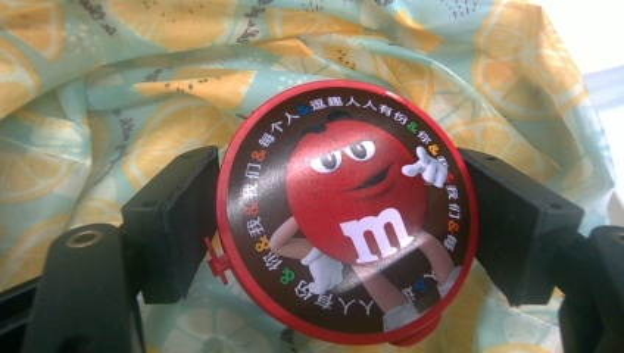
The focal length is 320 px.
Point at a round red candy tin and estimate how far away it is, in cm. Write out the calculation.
Location: (348, 209)
Opposite edges: (218, 208), (475, 215)
Size in the image = sqrt((475 - 218)**2 + (215 - 208)**2) = 257 px
Actual size ~ 6.8 cm
Depth = focal length * actual size / size in the image = 320 * 6.8 / 257 = 8.5 cm
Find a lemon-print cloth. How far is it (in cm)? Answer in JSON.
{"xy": [133, 106], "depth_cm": 13.8}
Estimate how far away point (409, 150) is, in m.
0.089
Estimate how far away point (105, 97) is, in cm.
12.7
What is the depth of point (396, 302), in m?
0.074
